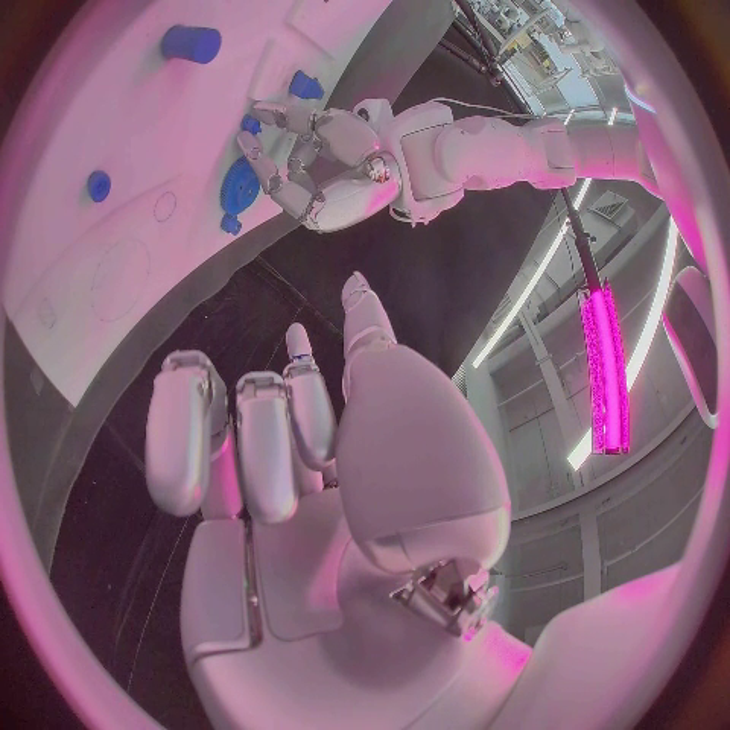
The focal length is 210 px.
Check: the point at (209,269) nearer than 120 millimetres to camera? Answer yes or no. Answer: no
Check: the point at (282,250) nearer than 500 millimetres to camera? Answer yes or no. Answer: no
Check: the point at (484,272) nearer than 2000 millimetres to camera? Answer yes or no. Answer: yes
